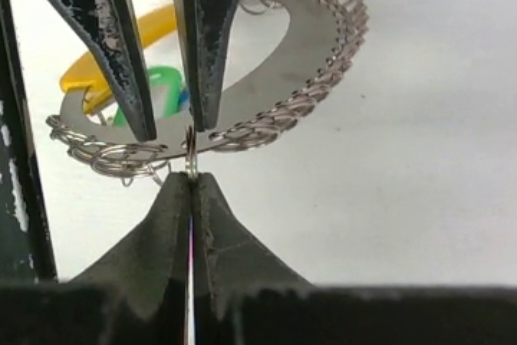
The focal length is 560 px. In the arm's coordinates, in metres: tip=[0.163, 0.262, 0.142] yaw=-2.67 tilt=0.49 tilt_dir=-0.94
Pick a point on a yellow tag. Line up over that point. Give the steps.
Yellow tag: pixel (158, 26)
Going straight down, the gripper lands at: (216, 47)
Gap right in the picture: about -0.026 m
Gap up in the picture: about 0.012 m
Picture right, in the arm's axes = (cos(yaw), sin(yaw)) = (cos(-2.67), sin(-2.67)) = (-0.891, -0.454)
Picture up, in the arm's axes = (-sin(yaw), cos(yaw)) = (0.454, -0.891)
Move = gap right * picture right + gap up * picture up = -0.026 * (-0.891, -0.454) + 0.012 * (0.454, -0.891) = (0.029, 0.001) m
Target = tip + move = (0.163, 0.262) + (0.029, 0.001) = (0.192, 0.263) m
Length of the move = sqrt(0.029^2 + 0.001^2) = 0.029 m
Already lined up (within 0.02 m)? 0.029 >= 0.02, so no
